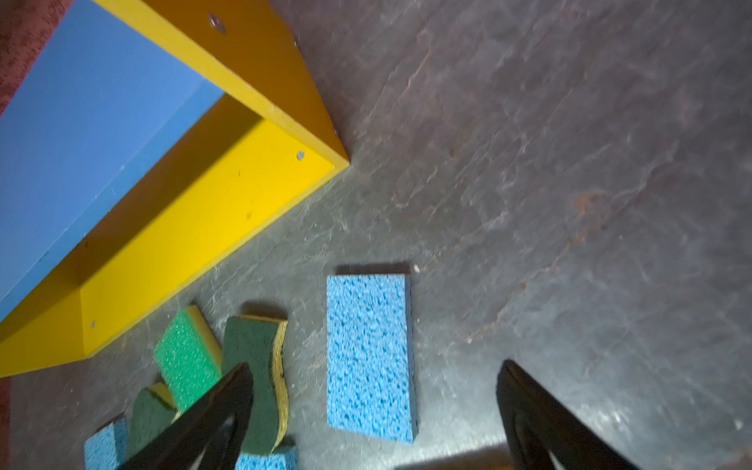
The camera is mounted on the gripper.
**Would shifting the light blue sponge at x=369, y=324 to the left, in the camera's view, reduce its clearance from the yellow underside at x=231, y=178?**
yes

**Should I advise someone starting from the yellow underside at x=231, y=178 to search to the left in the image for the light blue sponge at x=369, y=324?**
no

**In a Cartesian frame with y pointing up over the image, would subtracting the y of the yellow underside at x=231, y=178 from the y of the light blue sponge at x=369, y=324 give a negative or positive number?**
negative

